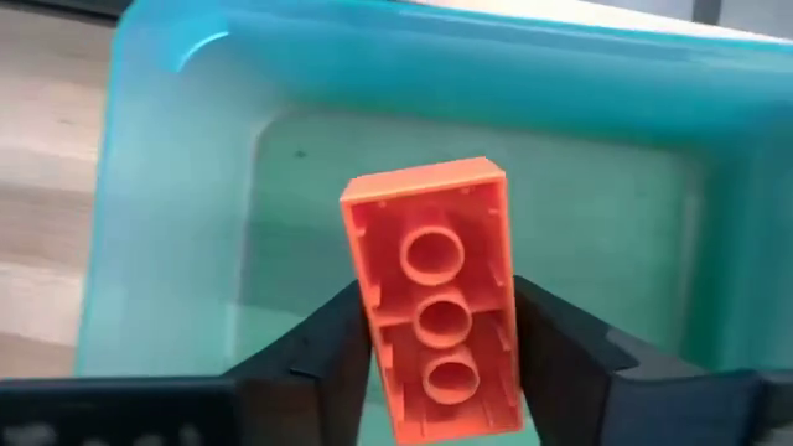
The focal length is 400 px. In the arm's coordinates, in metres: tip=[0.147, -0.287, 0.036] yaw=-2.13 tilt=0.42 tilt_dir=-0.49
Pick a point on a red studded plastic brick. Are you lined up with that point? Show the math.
Red studded plastic brick: pixel (434, 297)
Spot straight below the gripper: (443, 291)
Error right in the picture ≈ -0.004 m
Error up in the picture ≈ 0.002 m
Picture right, in the arm's axes = (cos(yaw), sin(yaw)) = (cos(-2.13), sin(-2.13)) = (-0.531, -0.848)
Picture up, in the arm's axes = (-sin(yaw), cos(yaw)) = (0.848, -0.531)
Move = error right × picture right + error up × picture up = -0.004 × (-0.531, -0.848) + 0.002 × (0.848, -0.531) = (0.004, 0.002) m
Goal = tip + move = (0.147, -0.287) + (0.004, 0.002) = (0.151, -0.285) m
Distance to move = √(0.004² + 0.002²) = 0.004 m
Lined up (within 0.02 m)? 0.004 < 0.02, so yes
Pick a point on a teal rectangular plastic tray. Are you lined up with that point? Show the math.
Teal rectangular plastic tray: pixel (644, 125)
Spot straight below the gripper: (443, 291)
Error right in the picture ≈ 0.072 m
Error up in the picture ≈ 0.056 m
Picture right, in the arm's axes = (cos(yaw), sin(yaw)) = (cos(-2.13), sin(-2.13)) = (-0.531, -0.848)
Picture up, in the arm's axes = (-sin(yaw), cos(yaw)) = (0.848, -0.531)
Move = error right × picture right + error up × picture up = 0.072 × (-0.531, -0.848) + 0.056 × (0.848, -0.531) = (0.009, -0.091) m
Goal = tip + move = (0.147, -0.287) + (0.009, -0.091) = (0.156, -0.378) m
Distance to move = √(0.009² + (-0.091)²) = 0.091 m
Lined up (within 0.02 m)? 0.091 ≥ 0.02, so no
